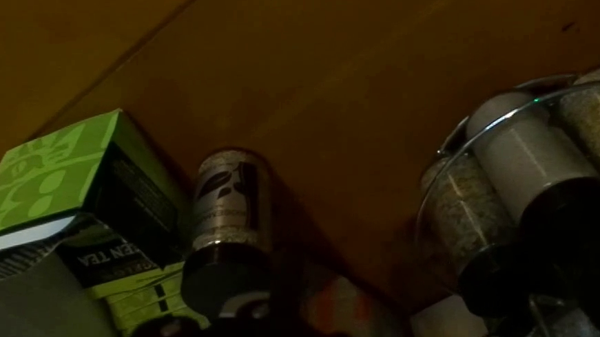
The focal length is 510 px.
The spot at pixel (76, 142) is it farther from camera than the spot at pixel (401, 170)? Return a boolean.
Answer:
False
The spot at pixel (457, 201) is it farther from camera than the spot at pixel (423, 329)? Return a boolean.
Answer:
False
Estimate the distance from the camera to the spot at pixel (74, 62). Answer in mm. No need to be exact. Spell it out.
Answer:
Two hundred sixty-six millimetres
Where along the depth axis is the spot at pixel (203, 88), counting from the camera? Answer in mm. No need to be exact. Spell it out.
Answer:
Two hundred seventy-nine millimetres
